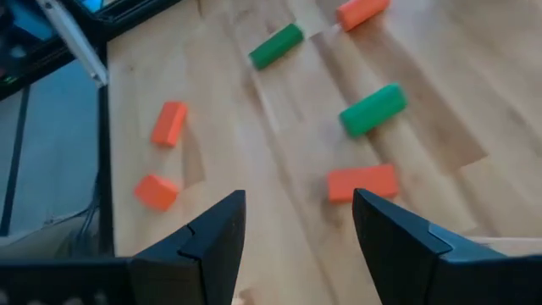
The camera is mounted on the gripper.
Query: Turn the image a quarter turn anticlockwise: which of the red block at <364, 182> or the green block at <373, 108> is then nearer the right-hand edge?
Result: the red block
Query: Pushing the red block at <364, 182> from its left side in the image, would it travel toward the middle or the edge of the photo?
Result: the edge
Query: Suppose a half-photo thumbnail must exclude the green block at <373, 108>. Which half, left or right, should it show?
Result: left
